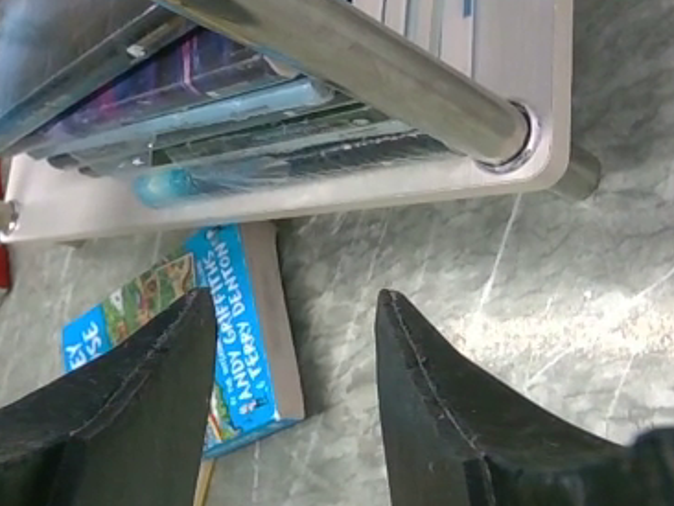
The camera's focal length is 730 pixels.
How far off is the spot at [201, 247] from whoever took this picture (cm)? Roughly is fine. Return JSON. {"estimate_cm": 45}
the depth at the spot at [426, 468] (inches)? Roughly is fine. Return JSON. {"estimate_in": 3}
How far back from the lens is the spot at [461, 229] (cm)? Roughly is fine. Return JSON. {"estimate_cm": 37}
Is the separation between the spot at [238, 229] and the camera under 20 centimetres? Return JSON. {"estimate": false}
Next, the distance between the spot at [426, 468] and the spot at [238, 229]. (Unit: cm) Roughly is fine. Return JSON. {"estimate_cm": 36}
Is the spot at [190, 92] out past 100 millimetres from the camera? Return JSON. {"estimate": true}
